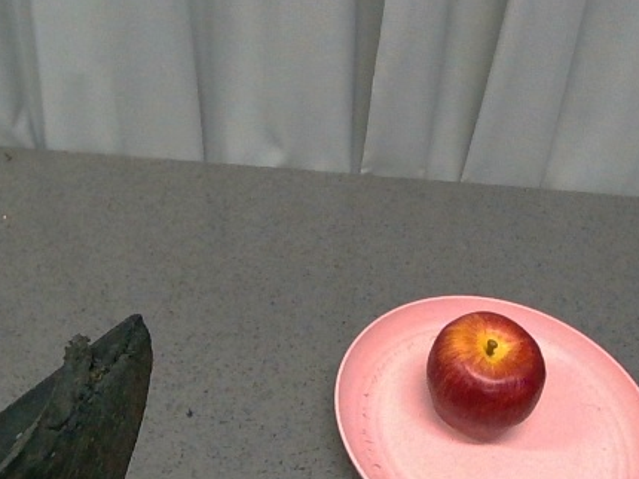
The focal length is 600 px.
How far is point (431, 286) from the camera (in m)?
0.564
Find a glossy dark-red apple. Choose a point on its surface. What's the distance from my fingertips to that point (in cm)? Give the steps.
Where the fingertips would meet: at (398, 337), depth ≈ 10.2 cm
Glossy dark-red apple: at (485, 360), depth ≈ 38.8 cm
Forward = object depth - fingertip depth = 38.8 - 10.2 = 28.6 cm
Right of the fingertips ≈ 8.6 cm
Down from the fingertips ≈ 6.8 cm
Straight-line distance = sqrt(forward^2 + right^2 + down^2) = sqrt(28.6^2 + 8.6^2 + 6.8^2) = 30.6 cm
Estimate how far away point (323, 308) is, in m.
0.529
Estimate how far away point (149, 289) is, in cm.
53.7
